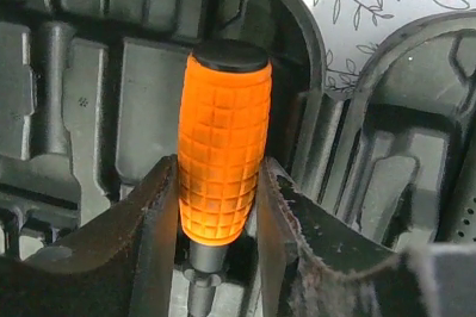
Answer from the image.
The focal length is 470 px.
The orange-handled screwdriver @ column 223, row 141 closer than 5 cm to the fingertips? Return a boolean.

True

